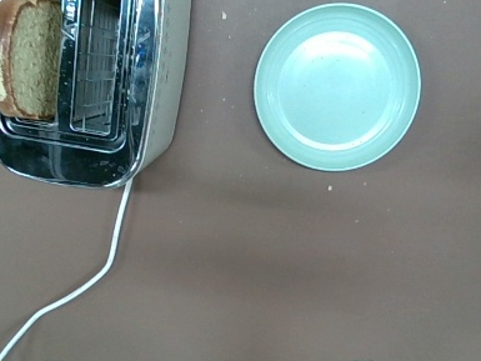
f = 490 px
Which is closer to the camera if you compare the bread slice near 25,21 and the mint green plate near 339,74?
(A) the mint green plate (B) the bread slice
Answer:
B
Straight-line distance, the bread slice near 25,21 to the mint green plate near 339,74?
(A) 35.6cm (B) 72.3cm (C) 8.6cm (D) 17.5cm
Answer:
A
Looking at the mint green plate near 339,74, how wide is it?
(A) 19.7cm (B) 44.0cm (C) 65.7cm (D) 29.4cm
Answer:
A
